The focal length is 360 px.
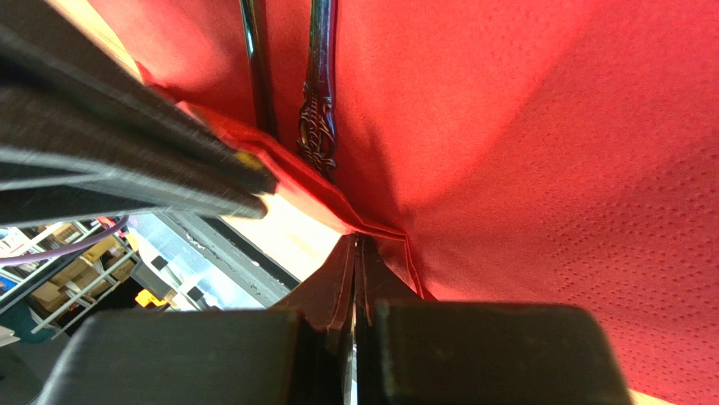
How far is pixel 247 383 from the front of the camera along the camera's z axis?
1.17 inches

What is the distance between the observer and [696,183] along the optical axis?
0.199 feet

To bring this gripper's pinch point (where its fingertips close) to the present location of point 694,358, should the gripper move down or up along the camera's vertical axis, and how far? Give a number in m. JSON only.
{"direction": "down", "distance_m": 0.021}

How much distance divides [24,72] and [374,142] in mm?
76

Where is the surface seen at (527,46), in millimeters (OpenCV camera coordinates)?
(30, -27, 62)

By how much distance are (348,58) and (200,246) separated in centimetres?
32.9

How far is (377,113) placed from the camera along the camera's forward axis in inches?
3.75

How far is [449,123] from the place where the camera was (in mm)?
83

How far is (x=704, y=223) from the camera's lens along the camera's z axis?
6.4cm

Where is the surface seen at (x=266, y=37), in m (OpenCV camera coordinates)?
(-0.025, -0.046, 0.101)

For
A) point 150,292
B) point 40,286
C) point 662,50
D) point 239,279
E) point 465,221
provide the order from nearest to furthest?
point 662,50 → point 465,221 → point 239,279 → point 150,292 → point 40,286

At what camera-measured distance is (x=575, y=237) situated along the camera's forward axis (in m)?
0.084

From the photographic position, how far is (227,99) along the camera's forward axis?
140 millimetres

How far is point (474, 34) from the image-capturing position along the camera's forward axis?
0.217 feet

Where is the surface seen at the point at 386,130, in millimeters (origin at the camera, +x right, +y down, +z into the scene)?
(9, -19, 97)

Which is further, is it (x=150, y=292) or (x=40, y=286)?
(x=40, y=286)

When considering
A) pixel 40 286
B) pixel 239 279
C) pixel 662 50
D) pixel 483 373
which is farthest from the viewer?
pixel 40 286

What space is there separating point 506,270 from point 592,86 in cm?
6.2

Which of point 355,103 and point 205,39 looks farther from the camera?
point 205,39

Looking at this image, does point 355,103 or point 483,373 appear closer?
point 483,373

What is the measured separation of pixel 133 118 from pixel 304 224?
0.110 metres

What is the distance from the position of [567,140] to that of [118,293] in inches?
204.02

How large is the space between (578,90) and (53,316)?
5.541 m

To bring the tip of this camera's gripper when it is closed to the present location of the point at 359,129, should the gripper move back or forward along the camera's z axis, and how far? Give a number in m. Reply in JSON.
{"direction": "back", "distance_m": 0.045}

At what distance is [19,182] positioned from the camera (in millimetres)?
76

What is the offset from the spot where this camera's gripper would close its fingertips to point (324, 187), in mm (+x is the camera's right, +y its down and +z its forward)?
(-10, -22, -24)

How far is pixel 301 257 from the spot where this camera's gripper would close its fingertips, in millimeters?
77
